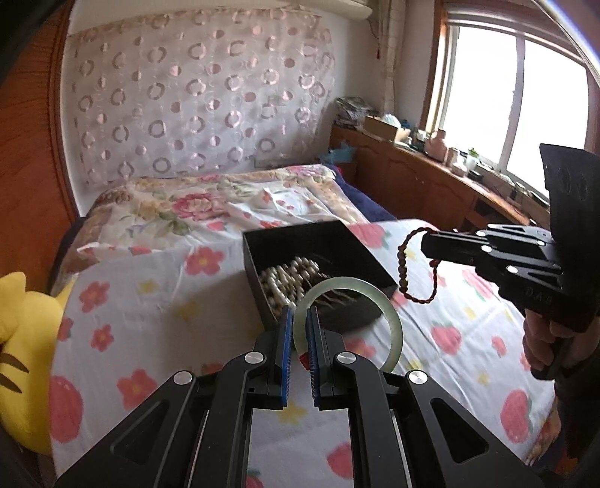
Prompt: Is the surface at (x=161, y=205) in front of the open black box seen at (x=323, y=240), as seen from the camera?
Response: no

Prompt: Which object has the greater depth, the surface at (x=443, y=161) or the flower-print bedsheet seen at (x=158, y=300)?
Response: the surface at (x=443, y=161)

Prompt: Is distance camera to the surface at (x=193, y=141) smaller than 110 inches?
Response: yes

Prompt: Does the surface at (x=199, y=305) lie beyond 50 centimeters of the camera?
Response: no

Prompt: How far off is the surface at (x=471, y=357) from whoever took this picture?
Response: roughly 205 millimeters

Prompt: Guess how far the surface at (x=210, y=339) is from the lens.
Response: roughly 204 millimeters

